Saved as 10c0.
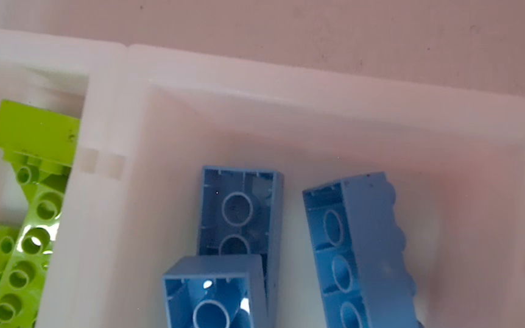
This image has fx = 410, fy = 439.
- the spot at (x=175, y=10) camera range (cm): 21.0
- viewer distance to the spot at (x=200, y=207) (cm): 16.8
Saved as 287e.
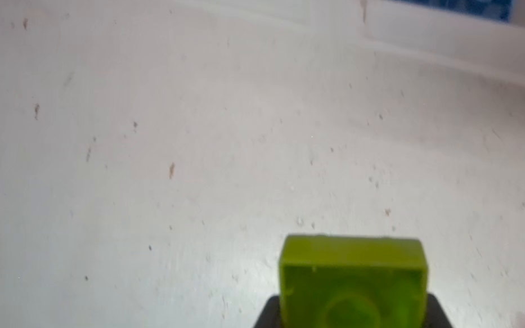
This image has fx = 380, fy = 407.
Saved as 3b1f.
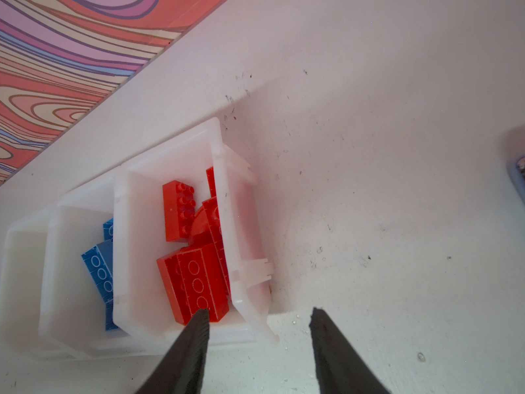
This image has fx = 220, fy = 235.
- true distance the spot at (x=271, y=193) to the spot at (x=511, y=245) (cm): 18.9
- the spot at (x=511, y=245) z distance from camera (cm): 16.2
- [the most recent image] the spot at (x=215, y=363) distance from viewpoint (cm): 23.1
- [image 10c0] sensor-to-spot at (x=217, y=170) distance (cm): 16.7
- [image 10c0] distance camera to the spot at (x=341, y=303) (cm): 15.9
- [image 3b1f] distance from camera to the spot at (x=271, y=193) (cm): 24.2
